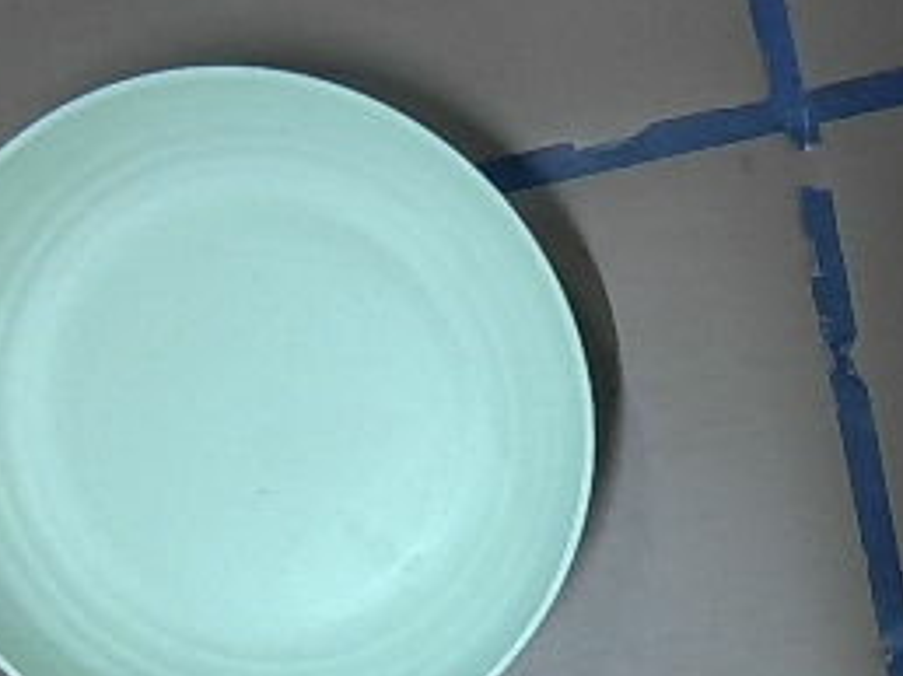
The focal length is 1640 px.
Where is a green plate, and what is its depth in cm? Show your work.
Location: (239, 401)
Opposite edges: (0, 662), (483, 179)
Span in pixels = √((483 − 0)² + (662 − 179)²) = 683 px
True span ≈ 19.7 cm
Depth = focal length × true span / span in pixels = 1640 × 19.7 / 683 = 47.3 cm
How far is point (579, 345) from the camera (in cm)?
45.4
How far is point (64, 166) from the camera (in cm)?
45.8
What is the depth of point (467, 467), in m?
0.48
